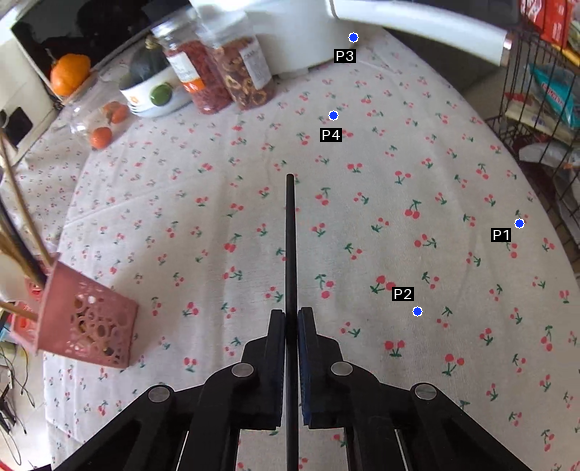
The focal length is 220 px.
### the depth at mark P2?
Roughly 16.3 centimeters.

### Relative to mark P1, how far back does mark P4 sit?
Roughly 10.4 centimeters.

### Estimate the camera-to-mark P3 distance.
Roughly 29.7 centimeters.

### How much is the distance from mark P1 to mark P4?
Roughly 21.4 centimeters.

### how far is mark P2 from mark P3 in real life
Roughly 36.8 centimeters.

